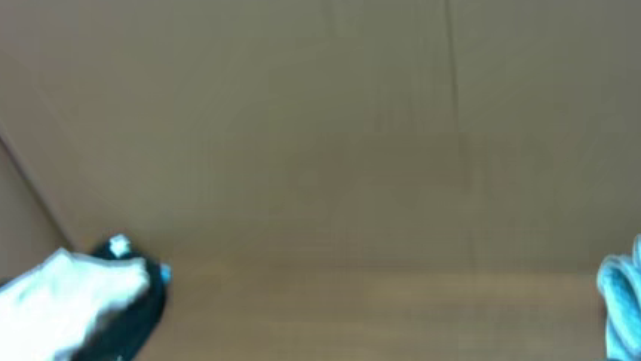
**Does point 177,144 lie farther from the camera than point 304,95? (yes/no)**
Yes

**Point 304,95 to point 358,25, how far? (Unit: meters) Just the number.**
0.118

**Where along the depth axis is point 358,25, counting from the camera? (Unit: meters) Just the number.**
0.564

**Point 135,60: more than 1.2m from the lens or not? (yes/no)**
No

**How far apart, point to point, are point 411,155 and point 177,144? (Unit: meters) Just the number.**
0.370

